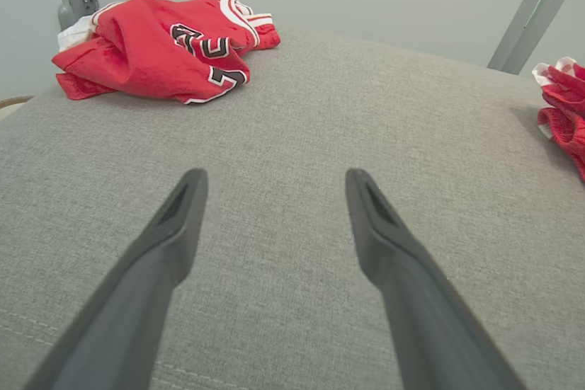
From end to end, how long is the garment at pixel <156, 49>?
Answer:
0.178 meters.
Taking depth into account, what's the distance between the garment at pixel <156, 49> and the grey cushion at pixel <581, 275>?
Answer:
0.343 meters.
